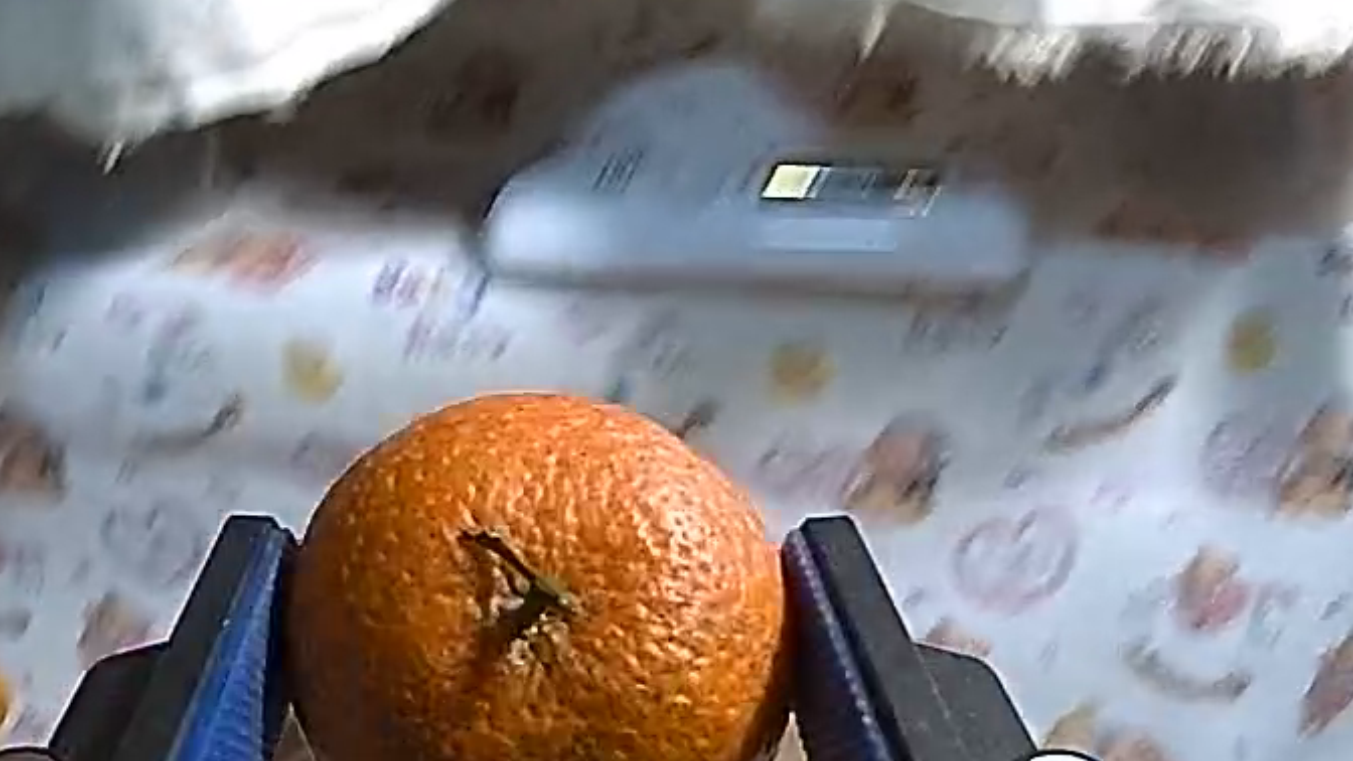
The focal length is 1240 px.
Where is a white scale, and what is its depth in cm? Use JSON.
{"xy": [701, 170], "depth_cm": 32.2}
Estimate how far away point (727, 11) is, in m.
0.423
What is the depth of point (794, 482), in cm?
33.5
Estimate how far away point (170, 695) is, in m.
0.089
